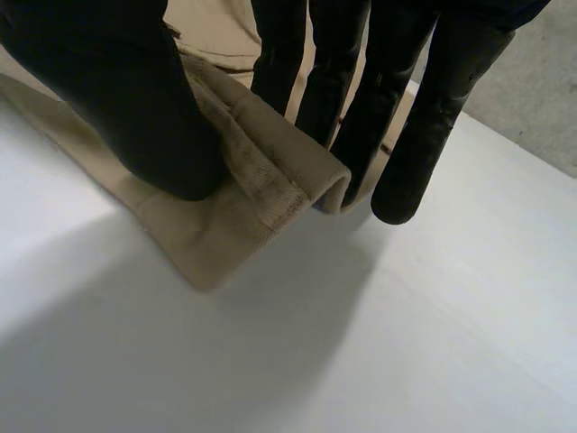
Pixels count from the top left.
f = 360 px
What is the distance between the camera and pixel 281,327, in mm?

~122 mm

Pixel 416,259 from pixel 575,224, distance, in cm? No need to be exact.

~27 cm

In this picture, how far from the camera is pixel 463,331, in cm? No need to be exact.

~16 cm

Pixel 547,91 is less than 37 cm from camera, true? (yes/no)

no

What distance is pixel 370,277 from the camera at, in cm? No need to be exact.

~16 cm

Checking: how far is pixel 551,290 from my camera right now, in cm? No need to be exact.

~21 cm

